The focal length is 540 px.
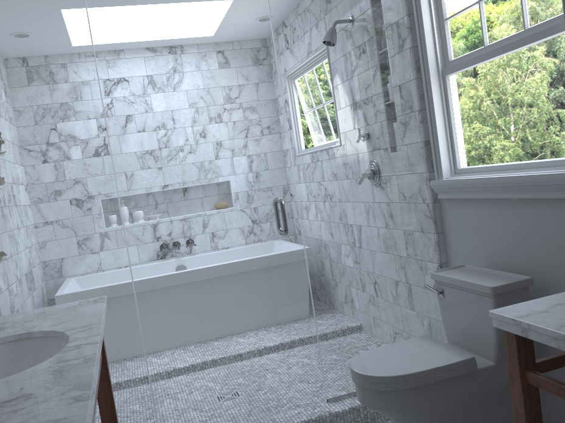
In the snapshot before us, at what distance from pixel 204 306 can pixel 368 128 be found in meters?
2.63

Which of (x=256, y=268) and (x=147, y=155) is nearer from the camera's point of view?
(x=256, y=268)

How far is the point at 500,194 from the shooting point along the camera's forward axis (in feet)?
7.64

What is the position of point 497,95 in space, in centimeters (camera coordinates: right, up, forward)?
(533, 288, 1346)

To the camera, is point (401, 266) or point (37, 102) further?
point (37, 102)

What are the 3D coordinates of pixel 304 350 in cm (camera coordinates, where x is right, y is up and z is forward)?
(21, -134, 522)

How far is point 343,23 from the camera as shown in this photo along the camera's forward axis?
21.8 feet

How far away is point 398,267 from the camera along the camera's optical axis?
543cm

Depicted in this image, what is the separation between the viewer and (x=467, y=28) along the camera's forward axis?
46.0 feet

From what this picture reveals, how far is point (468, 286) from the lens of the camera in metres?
2.23

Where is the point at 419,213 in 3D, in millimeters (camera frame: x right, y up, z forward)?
(1382, -15, 5473)

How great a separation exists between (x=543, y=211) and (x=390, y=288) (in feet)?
11.2

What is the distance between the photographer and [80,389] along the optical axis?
1174 millimetres

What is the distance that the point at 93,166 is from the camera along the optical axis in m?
6.58

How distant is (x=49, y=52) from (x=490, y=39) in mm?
10869

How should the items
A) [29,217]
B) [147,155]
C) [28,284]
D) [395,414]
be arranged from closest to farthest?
1. [395,414]
2. [28,284]
3. [29,217]
4. [147,155]

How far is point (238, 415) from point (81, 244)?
3.08m

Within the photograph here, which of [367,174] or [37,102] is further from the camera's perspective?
[37,102]

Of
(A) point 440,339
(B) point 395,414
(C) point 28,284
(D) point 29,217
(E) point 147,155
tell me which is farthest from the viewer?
(E) point 147,155

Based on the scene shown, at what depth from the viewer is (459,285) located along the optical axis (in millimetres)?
2293

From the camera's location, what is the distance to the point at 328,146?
6.41m

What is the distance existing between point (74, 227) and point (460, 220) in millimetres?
4940

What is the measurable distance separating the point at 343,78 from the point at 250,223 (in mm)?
2076
